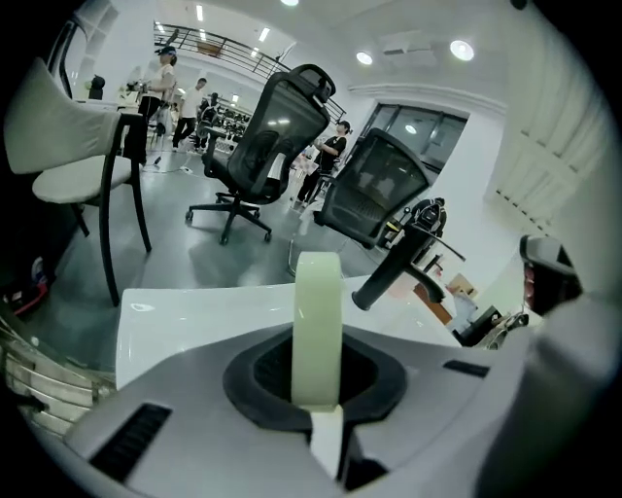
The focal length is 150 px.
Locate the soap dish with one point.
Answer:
(318, 322)

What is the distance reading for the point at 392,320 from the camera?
0.280 m

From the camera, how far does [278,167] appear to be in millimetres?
796

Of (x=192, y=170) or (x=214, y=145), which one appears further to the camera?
(x=192, y=170)

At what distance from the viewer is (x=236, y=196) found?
38.54 inches

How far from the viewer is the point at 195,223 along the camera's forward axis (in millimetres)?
907

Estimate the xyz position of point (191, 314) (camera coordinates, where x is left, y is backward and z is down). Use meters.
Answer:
(0.121, -0.121, 0.068)

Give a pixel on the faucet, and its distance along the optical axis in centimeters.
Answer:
(402, 263), 21.9 centimeters

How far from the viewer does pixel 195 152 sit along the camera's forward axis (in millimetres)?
2486

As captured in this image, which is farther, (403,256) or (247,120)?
(247,120)

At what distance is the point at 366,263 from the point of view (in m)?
1.965

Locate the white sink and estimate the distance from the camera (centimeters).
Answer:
(194, 312), 12.4 centimeters

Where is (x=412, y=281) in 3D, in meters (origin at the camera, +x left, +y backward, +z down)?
(-0.287, -0.354, 0.090)

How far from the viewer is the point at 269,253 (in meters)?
1.056

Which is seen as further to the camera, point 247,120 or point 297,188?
point 247,120

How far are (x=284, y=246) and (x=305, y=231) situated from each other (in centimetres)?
32.4

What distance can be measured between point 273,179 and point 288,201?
157.0 centimetres

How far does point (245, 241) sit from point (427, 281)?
41.84 inches

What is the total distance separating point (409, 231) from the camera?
0.209m

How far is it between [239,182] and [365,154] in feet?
2.208
